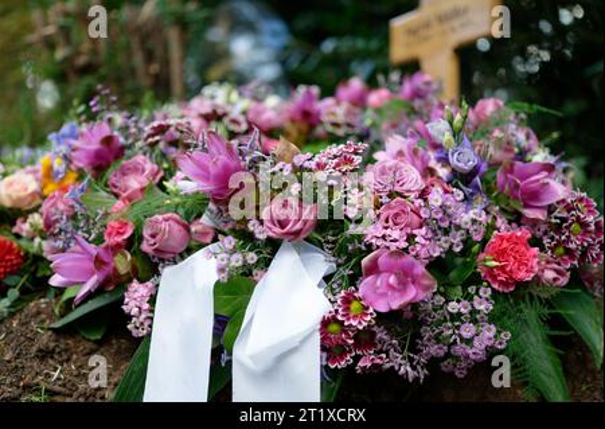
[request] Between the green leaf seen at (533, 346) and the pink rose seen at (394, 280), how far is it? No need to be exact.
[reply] approx 7 in
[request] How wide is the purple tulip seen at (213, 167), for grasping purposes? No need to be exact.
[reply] Somewhere near 3 in.
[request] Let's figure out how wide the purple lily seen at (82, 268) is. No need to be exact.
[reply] Roughly 3 in.
